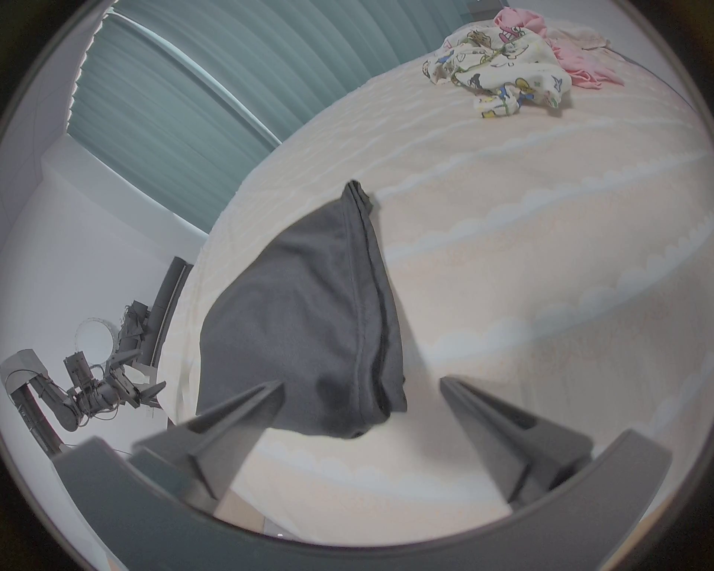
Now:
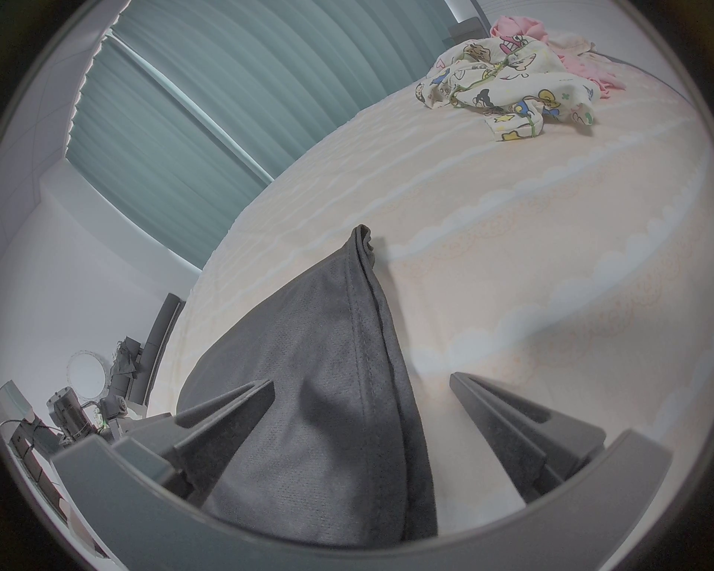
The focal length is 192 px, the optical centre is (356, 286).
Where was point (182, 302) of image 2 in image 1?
[188, 265]
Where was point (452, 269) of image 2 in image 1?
[424, 200]
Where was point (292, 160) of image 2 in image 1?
[301, 123]
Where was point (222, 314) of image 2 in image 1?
[242, 256]
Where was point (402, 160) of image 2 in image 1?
[402, 128]
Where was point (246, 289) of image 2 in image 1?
[265, 233]
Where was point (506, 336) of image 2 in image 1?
[452, 235]
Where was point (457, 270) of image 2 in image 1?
[427, 201]
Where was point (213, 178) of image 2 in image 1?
[220, 141]
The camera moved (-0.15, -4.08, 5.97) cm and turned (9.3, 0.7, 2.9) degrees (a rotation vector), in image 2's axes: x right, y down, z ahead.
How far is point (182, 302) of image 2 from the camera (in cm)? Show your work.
In image 1: (188, 265)
Lens distortion: too large to triangulate
Estimated depth: about 167.9 cm
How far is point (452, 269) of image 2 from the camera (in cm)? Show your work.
In image 1: (424, 200)
Lens distortion: small
Corrected for the turn = (424, 200) rotated by (-9.3, -0.7, -2.9) degrees = (414, 232)
Disparity in x = 414 - 452 = -38 px
Pixels from centre = 414 - 356 = 58 px
Depth = (focal length * move right - pixels from centre * move ahead) / disparity = (192 * (-0.15) - 58 * 5.97) / (-38) = (-28.8 - 346.26) / (-38) = -375.06 / (-38) = 9.9 cm
